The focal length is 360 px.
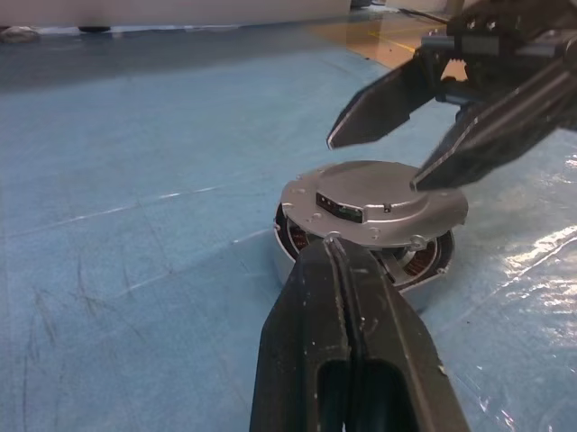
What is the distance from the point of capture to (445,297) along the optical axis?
0.20m

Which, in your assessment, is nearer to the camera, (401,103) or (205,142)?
(401,103)

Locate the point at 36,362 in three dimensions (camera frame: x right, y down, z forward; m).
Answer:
(-0.114, 0.065, 0.155)

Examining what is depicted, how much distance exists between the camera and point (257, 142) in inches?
12.56

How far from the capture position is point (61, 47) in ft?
1.63

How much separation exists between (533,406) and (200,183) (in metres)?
0.23

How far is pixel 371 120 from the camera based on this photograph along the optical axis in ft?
0.62

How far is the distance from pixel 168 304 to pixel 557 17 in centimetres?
21.8

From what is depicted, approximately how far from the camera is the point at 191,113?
35.7 cm

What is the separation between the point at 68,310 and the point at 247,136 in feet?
0.68

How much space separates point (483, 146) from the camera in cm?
12.4

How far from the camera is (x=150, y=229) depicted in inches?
8.86

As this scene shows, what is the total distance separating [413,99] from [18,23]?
23.58 inches

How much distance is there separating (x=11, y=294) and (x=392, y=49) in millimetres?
593

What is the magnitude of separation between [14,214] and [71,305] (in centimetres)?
9.8

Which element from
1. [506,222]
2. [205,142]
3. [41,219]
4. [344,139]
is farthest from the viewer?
[205,142]

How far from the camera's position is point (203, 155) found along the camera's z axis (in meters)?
0.30

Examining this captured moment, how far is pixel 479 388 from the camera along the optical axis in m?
0.16

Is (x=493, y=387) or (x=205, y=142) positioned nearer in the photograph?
(x=493, y=387)

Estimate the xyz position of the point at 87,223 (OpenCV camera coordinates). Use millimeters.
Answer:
(-132, 4, 226)

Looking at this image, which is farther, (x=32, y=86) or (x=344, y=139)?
(x=32, y=86)

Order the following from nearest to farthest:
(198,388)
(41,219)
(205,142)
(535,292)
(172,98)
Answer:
1. (198,388)
2. (535,292)
3. (41,219)
4. (205,142)
5. (172,98)

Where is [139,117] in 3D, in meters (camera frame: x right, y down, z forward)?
(-0.151, -0.098, 0.345)
